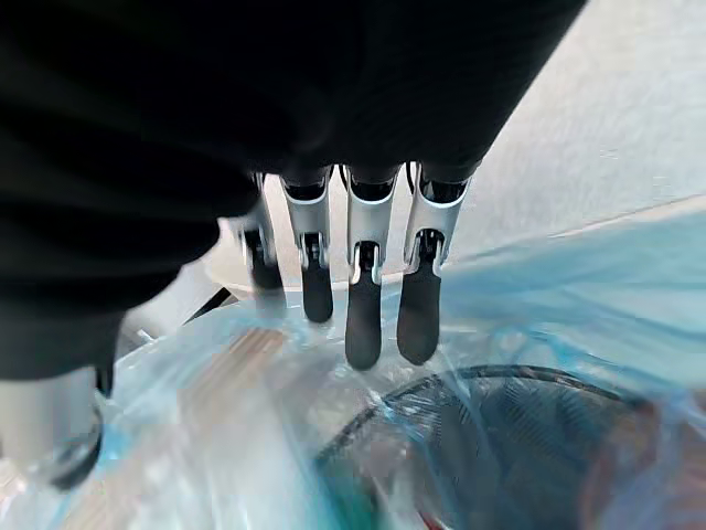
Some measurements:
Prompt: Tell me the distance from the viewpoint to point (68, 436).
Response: Roughly 0.081 m.

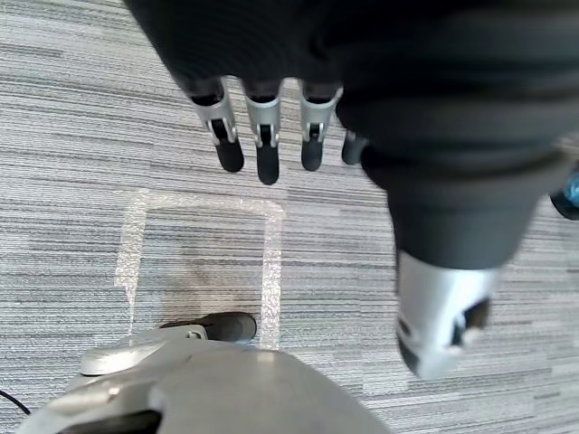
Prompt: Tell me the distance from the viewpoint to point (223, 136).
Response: Roughly 0.147 m.

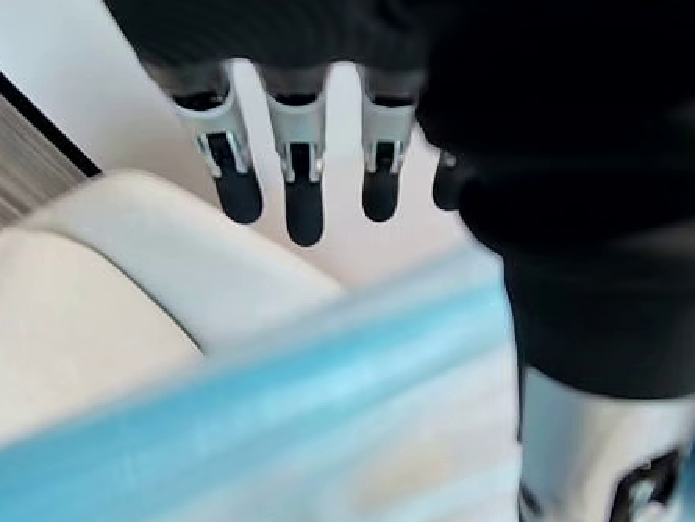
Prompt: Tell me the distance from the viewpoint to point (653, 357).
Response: Roughly 0.056 m.

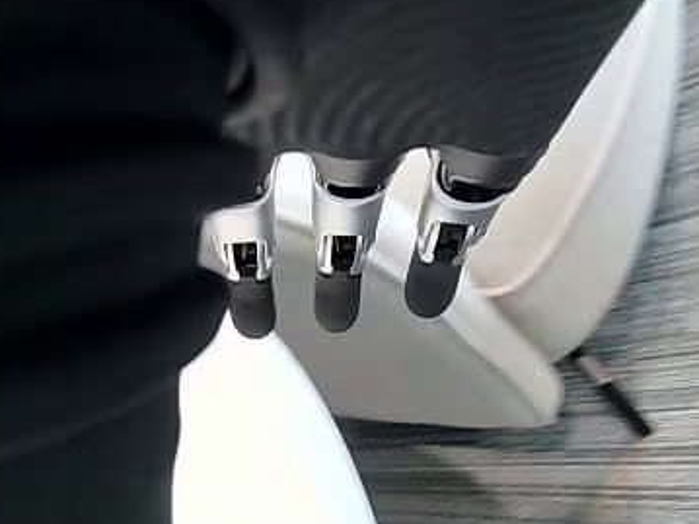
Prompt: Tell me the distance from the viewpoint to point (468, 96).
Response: Roughly 0.077 m.

